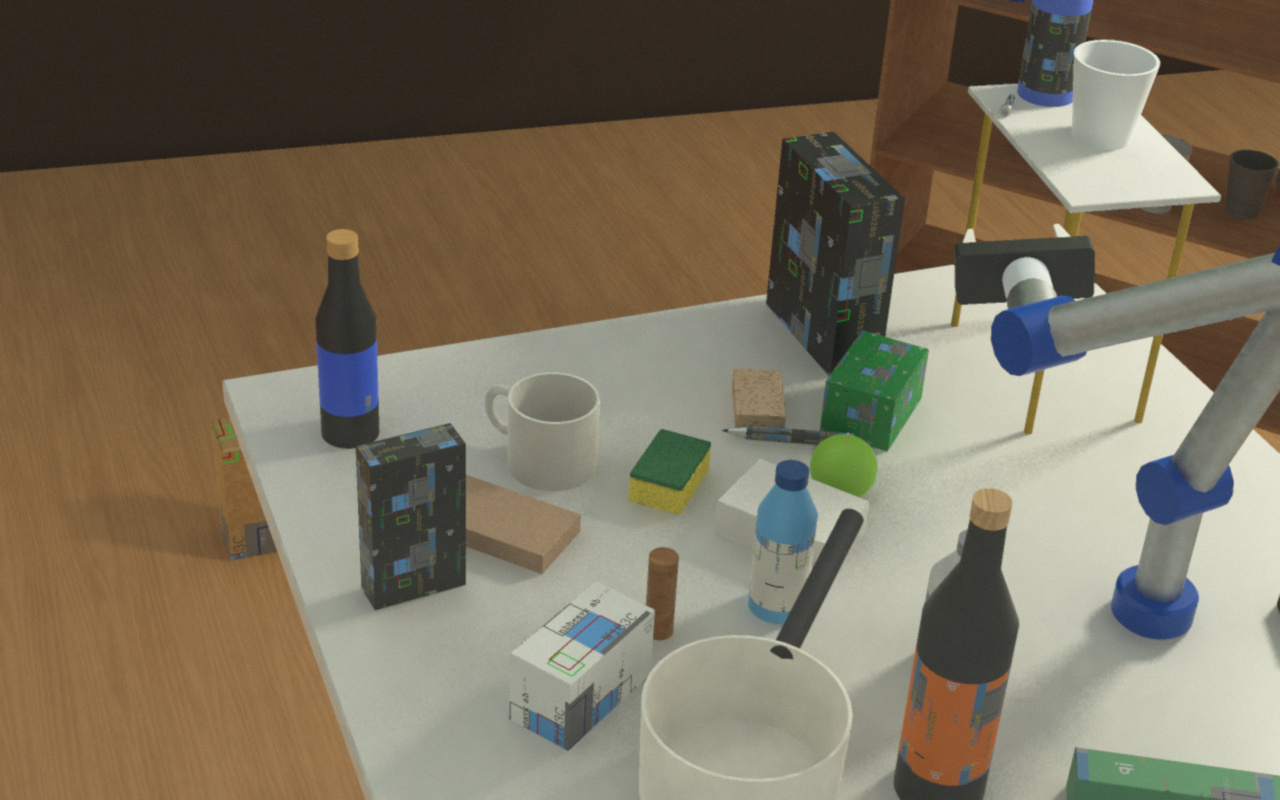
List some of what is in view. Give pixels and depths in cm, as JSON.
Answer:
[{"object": "box", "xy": [412, 515], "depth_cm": 174.2}]

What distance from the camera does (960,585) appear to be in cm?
149.3

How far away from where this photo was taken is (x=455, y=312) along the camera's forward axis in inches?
153.79

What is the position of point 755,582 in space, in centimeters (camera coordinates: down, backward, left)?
(16.7, -178.5, -10.6)

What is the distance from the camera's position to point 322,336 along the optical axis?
75.65 inches

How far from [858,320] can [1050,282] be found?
0.388m

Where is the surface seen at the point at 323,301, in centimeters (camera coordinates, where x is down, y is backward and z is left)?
(-9.7, -191.5, 31.1)

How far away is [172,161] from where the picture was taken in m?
4.379

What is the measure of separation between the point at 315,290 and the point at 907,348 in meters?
2.104

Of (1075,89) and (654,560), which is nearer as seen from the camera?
(654,560)

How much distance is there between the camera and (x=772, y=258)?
2.224 meters

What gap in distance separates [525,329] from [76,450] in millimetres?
904

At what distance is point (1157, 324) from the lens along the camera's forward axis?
1599mm

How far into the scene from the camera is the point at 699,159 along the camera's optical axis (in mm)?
4513

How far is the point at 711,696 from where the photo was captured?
5.456 ft

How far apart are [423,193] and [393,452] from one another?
2.664 meters

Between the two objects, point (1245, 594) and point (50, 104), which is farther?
point (50, 104)

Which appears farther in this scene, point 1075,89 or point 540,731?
point 1075,89
